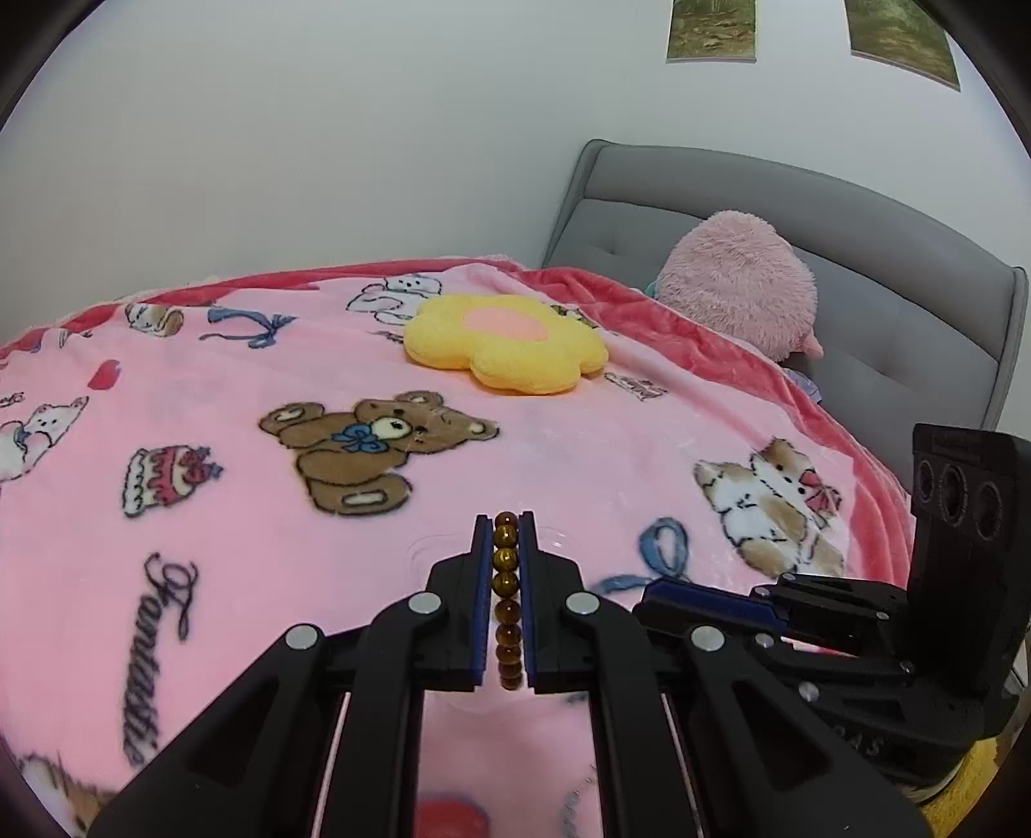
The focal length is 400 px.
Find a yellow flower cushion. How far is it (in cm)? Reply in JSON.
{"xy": [517, 344], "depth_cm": 52.3}
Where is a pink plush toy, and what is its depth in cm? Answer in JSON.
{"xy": [732, 274], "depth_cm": 73.2}
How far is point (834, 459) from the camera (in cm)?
47.3
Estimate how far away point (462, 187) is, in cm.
110.4
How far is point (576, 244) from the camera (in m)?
1.290
